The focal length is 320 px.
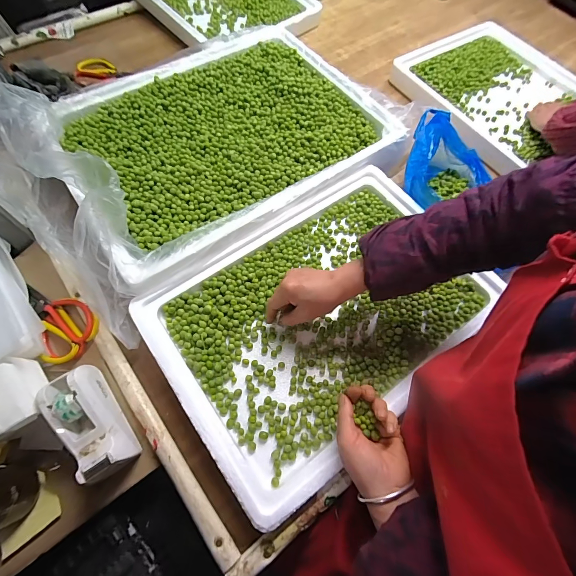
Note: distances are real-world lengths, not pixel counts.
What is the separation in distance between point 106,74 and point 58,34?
22.3 centimetres

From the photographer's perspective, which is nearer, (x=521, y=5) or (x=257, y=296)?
(x=257, y=296)

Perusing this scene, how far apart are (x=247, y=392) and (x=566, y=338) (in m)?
0.37

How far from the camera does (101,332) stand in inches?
18.72

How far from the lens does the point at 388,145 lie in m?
0.62

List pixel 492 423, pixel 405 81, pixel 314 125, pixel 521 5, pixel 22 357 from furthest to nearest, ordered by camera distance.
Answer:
pixel 521 5
pixel 405 81
pixel 314 125
pixel 22 357
pixel 492 423

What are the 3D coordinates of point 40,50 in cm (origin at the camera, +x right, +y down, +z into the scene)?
(-63.2, -60.7, 81.2)

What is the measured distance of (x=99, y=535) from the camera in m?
0.40

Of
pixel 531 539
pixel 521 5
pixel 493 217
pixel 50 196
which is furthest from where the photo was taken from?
pixel 521 5

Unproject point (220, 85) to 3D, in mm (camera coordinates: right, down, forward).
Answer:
(-150, -447, 703)

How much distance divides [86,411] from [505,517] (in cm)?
42.1

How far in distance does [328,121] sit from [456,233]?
43.6 cm

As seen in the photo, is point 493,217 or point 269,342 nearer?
point 493,217

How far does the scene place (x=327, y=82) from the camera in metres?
0.71

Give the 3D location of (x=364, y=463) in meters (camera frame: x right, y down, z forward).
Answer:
(0.083, 0.190, 0.346)

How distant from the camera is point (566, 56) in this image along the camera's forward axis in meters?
0.91

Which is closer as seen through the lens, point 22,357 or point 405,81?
point 22,357

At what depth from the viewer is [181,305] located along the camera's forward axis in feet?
1.64

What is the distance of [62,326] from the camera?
18.78 inches

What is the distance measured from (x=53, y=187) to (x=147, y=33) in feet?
1.92

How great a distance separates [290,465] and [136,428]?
0.712ft

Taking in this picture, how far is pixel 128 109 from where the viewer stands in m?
0.65

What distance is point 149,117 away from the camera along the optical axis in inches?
25.61
